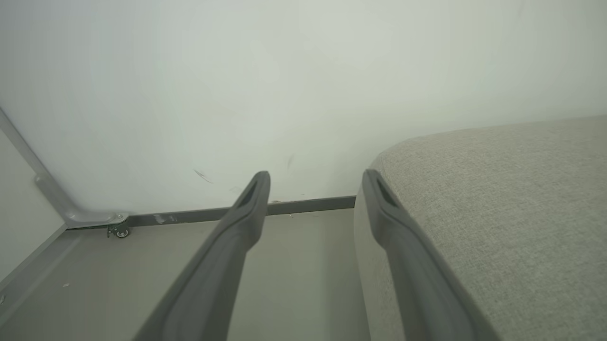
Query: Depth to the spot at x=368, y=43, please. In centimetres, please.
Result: about 47.3 cm
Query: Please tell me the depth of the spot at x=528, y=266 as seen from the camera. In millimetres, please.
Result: about 161 mm
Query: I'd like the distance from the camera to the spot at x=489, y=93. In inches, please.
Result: about 20.5 in
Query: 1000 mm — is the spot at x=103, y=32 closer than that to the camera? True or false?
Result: true
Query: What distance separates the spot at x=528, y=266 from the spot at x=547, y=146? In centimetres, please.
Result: about 17.9 cm
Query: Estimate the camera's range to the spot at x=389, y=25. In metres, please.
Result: about 0.452 m
